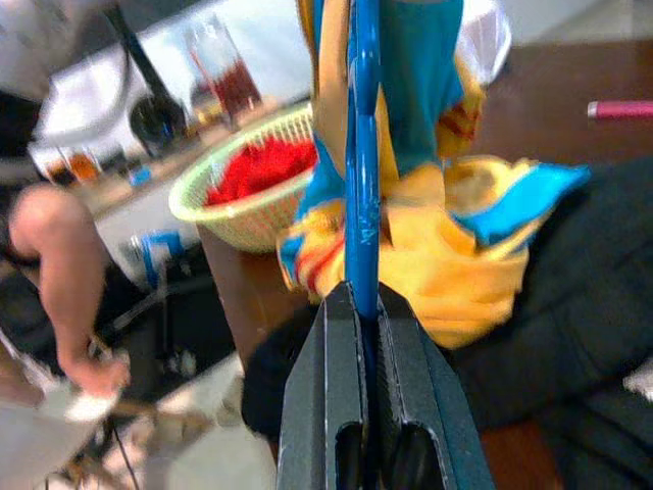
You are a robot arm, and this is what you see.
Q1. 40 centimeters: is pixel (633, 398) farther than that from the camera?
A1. No

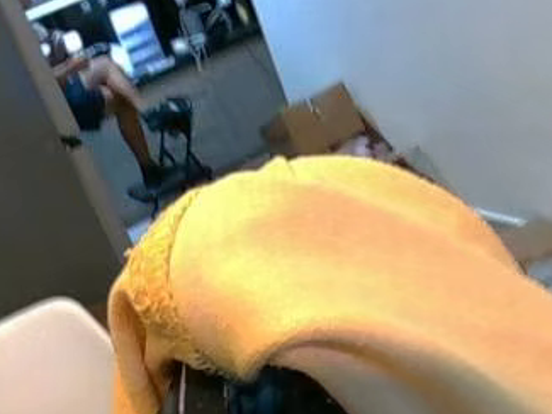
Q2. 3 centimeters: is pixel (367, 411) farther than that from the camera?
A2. Yes

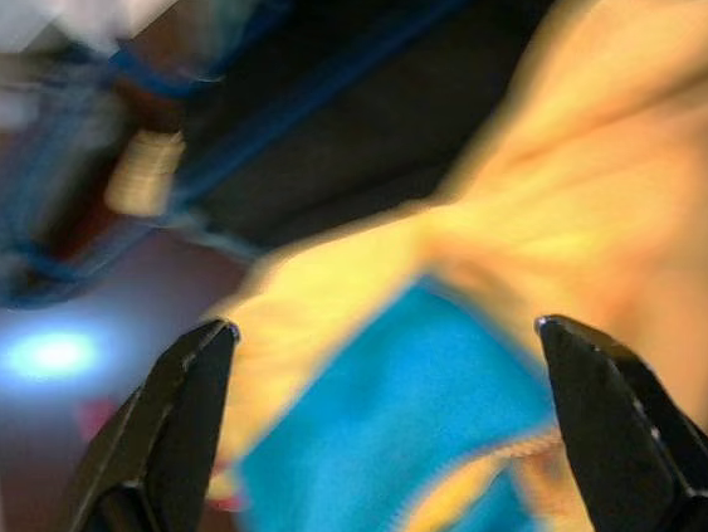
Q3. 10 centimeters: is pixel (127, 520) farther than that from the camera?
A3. No

